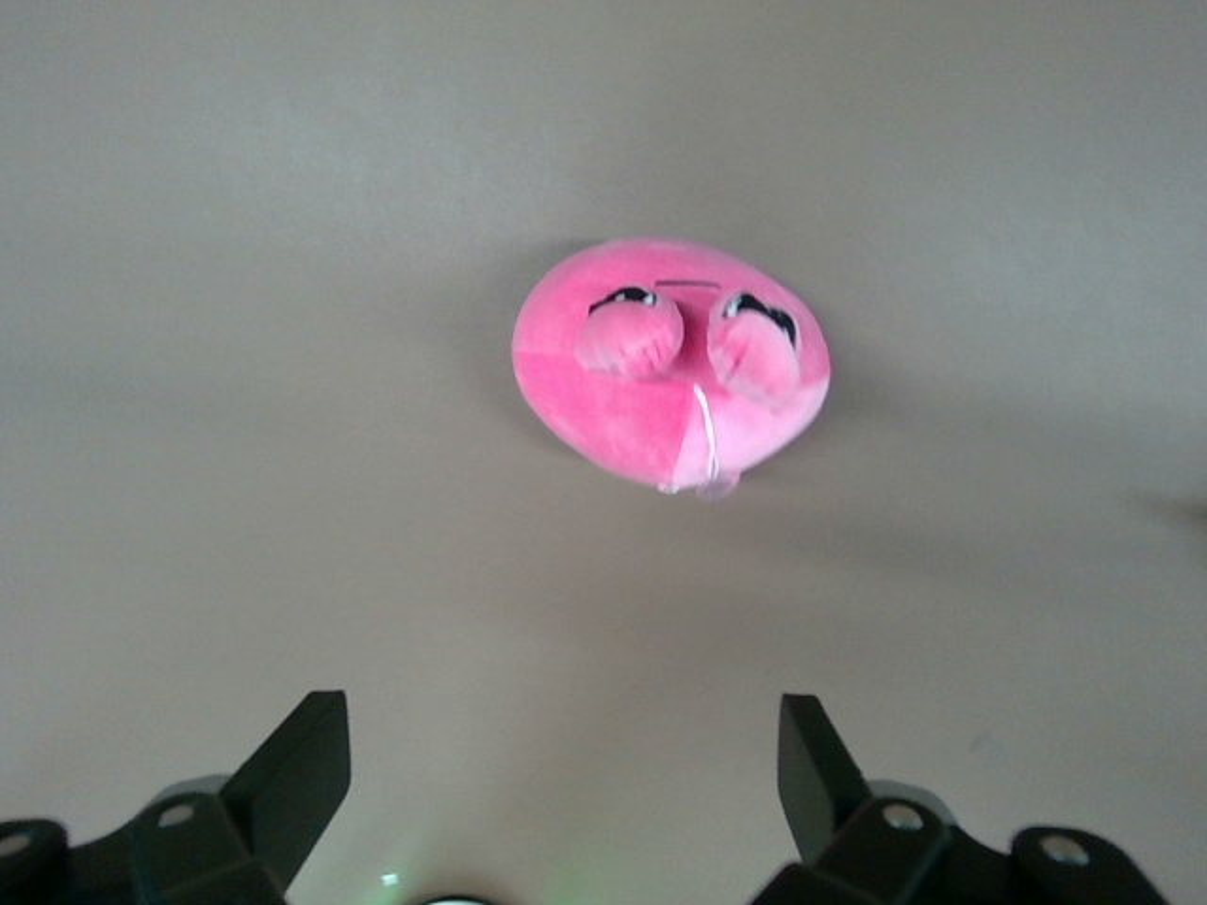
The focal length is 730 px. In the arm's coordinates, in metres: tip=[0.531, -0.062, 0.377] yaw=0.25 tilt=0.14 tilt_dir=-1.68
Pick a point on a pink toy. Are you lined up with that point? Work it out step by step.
Pink toy: at (668, 359)
Spot straight below the gripper: (614, 462)
Gap right in the picture ≈ 0.031 m
Gap up in the picture ≈ 0.068 m
Picture right, in the arm's axes = (cos(yaw), sin(yaw)) = (cos(0.25), sin(0.25)) = (0.969, 0.247)
Picture up, in the arm's axes = (-sin(yaw), cos(yaw)) = (-0.247, 0.969)
Move = gap right × picture right + gap up × picture up = 0.031 × (0.969, 0.247) + 0.068 × (-0.247, 0.969) = (0.013, 0.074) m
New position = tip + move = (0.531, -0.062) + (0.013, 0.074) = (0.544, 0.012) m
Distance to move = √(0.013² + 0.074²) = 0.075 m
Lined up (within 0.02 m)? 0.075 ≥ 0.02, so no
